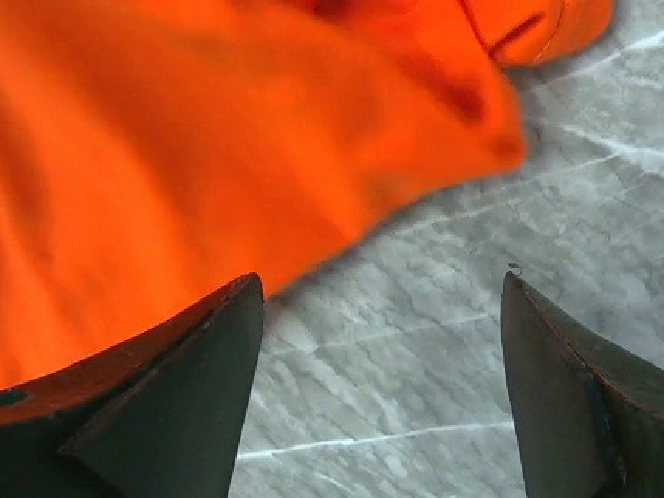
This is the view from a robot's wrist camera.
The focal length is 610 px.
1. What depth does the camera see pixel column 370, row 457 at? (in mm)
239 millimeters.
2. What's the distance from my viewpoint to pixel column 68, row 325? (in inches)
9.5 inches.
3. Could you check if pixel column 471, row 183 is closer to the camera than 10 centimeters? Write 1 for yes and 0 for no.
0
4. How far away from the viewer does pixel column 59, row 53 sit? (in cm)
19.2 centimeters.
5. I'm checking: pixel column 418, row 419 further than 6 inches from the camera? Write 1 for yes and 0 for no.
1
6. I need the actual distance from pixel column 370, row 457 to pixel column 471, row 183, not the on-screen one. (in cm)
11.7 centimeters.
